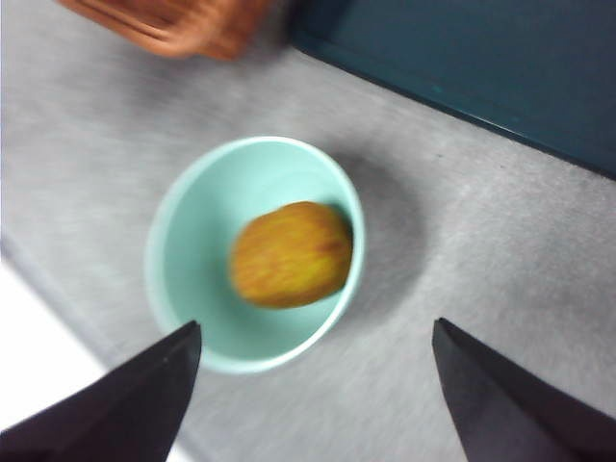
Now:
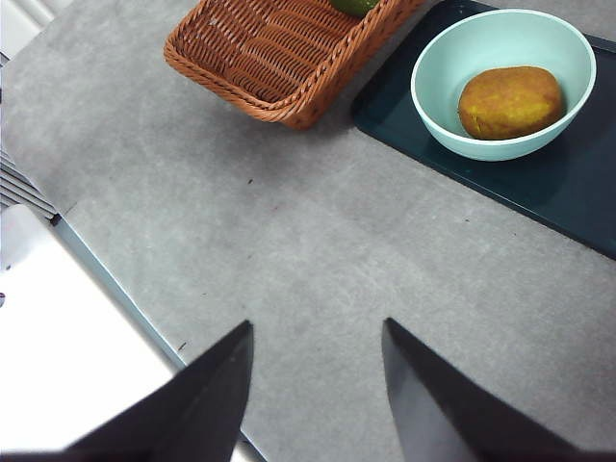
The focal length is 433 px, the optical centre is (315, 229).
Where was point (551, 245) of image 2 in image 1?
[551, 176]
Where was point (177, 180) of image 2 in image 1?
[89, 144]
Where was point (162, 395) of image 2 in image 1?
on the gripper
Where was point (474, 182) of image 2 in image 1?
[445, 102]
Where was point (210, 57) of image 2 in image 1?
out of view
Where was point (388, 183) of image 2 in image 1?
[339, 117]
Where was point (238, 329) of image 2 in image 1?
on the gripper
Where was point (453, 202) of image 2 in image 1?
[422, 133]
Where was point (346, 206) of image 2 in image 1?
hidden
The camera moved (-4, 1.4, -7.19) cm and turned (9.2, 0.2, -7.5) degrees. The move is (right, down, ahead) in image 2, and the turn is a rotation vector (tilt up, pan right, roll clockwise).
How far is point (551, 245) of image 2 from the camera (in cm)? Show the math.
In image 1: (551, 176)
Lens distortion: small
Without the rotation = (551, 176) rotated by (-9.2, -0.2, 7.5) degrees = (549, 277)
Disparity in y = 277 − 245 = 32 px
Pixels from centre = 277 − 229 = 48 px
Depth = (focal length × move down − pixels from centre × move ahead) ÷ disparity = (433 × 1.4 − 48 × (-7.19)) ÷ 32 = (606.2 − (-345.12)) ÷ 32 = 951.32 ÷ 32 = 29.7 cm
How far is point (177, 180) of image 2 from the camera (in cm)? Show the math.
In image 1: (89, 144)
Lens distortion: small
Without the rotation = (89, 144) rotated by (-9.2, -0.2, 7.5) degrees = (101, 186)
Disparity in x = 101 − 177 = -76 px
Pixels from centre = 101 − 315 = -214 px
Depth = (focal length × move right − pixels from centre × move ahead) ÷ disparity = (433 × (-4) − (-214) × (-7.19)) ÷ (-76) = (-1732 − 1538.66) ÷ (-76) = -3270.66 ÷ (-76) = 43.0 cm
